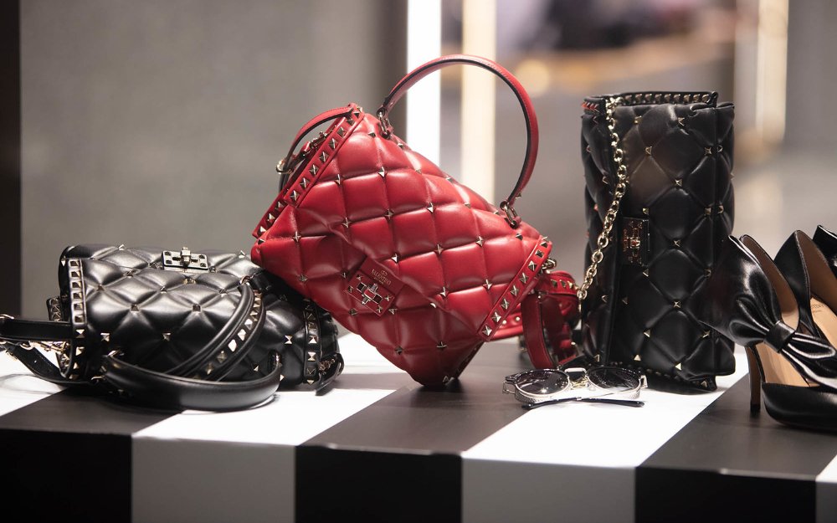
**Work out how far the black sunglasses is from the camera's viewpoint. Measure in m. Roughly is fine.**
1.3 m.

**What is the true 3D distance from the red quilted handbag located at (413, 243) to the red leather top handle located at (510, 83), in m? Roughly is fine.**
0.2 m.

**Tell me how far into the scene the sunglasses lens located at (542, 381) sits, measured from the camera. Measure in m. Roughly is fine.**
1.3 m.

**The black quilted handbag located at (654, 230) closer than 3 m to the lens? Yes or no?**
Yes.

